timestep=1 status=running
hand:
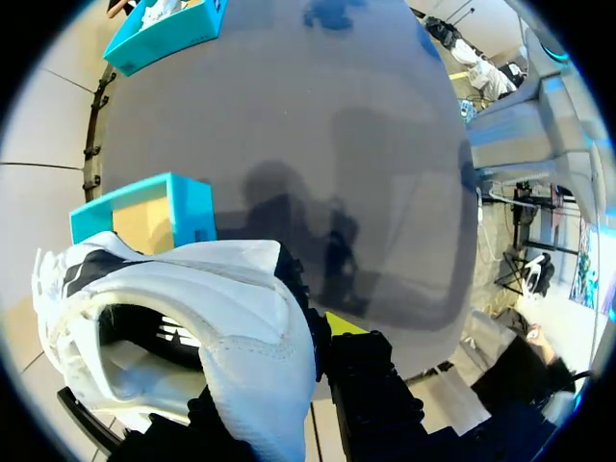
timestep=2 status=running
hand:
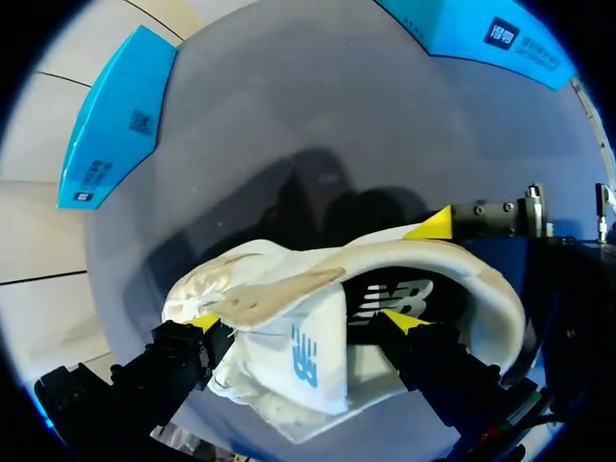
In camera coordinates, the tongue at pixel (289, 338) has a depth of 83 mm.
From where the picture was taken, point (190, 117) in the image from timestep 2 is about 215 mm away.
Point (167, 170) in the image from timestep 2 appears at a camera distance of 226 mm.
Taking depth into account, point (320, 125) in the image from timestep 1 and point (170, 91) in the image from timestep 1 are 366 mm apart.
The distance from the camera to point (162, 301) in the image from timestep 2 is 238 mm.
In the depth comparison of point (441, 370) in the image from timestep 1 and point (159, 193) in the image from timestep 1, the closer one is point (159, 193) in the image from timestep 1.
